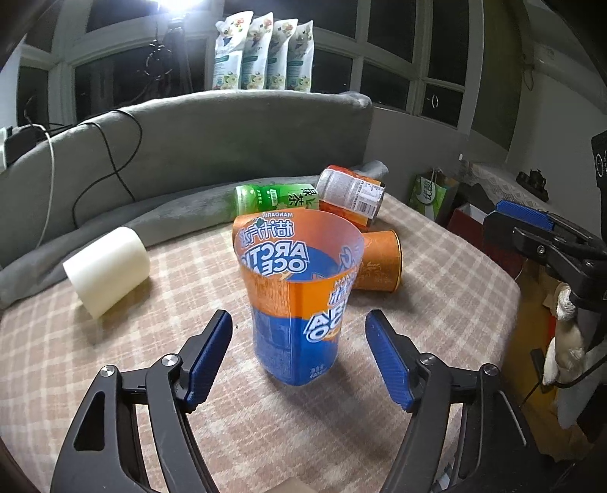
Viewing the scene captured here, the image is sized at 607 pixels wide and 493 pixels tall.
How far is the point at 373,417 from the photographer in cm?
14.9

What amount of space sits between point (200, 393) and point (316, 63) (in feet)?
4.878

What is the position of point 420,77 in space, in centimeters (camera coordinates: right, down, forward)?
(102.0, -148.0, 136.0)

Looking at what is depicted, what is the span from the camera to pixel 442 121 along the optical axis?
1.426 meters

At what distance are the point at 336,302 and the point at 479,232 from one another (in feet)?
2.458

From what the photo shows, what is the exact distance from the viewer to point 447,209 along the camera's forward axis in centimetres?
73.0

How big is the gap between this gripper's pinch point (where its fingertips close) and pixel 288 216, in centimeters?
5.9

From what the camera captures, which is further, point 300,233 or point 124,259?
point 124,259

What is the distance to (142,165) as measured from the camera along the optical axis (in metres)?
0.269

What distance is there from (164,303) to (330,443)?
8.46 inches

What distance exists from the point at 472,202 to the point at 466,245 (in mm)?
625

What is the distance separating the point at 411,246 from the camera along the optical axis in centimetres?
34.3

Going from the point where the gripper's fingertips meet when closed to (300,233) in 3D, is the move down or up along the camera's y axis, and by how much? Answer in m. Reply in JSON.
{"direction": "up", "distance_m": 0.047}

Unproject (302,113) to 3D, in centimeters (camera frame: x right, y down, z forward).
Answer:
(0.6, -24.9, 36.7)

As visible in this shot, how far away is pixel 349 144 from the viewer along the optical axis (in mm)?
467

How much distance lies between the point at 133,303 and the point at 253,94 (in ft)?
1.131

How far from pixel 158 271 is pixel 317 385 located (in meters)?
0.232

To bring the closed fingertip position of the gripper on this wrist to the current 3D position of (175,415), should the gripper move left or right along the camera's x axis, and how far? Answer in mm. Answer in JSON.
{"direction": "left", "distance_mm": 35}

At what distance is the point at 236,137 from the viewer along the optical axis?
13.06 inches

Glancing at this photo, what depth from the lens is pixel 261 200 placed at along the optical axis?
11.90 inches

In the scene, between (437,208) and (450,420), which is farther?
(437,208)

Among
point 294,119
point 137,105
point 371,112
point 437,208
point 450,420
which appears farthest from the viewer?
point 437,208

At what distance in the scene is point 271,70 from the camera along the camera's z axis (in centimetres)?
44.4

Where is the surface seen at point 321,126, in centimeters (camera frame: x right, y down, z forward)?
(4.1, -24.2, 40.4)

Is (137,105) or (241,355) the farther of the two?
(137,105)

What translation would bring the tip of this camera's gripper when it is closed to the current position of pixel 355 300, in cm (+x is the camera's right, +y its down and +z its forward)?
(6.2, 1.9, 12.1)

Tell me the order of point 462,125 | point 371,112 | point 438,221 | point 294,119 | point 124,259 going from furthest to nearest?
point 462,125 > point 438,221 > point 371,112 > point 294,119 > point 124,259
